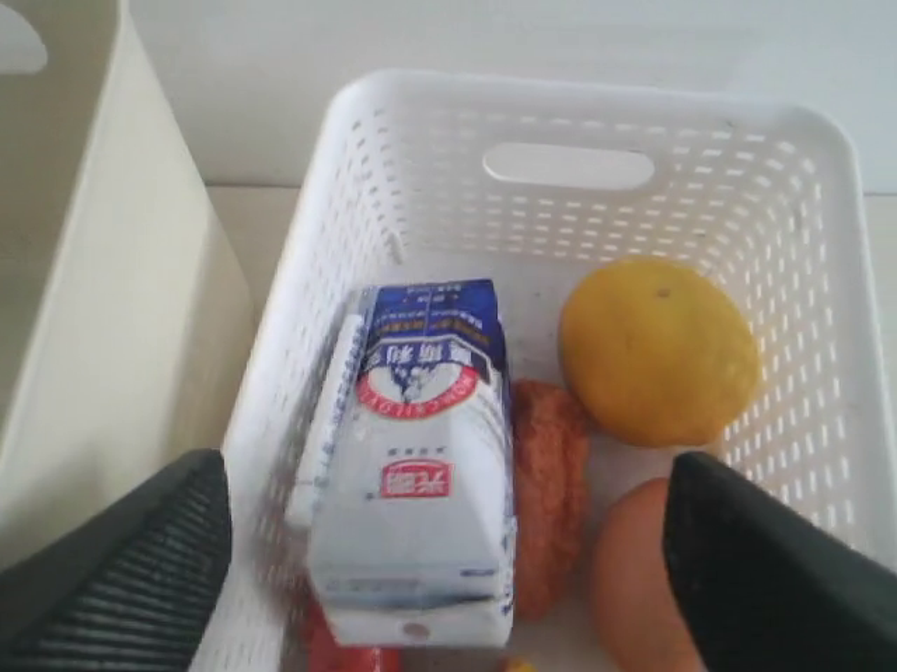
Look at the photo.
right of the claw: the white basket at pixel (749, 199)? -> yep
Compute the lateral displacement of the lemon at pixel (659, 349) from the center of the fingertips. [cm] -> right by 6.1 centimetres
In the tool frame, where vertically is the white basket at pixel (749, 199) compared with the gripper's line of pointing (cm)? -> up by 3.0 centimetres
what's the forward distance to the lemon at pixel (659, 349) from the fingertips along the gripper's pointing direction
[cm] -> 8.2 centimetres
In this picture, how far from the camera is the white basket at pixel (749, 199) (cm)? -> 21.6 centimetres
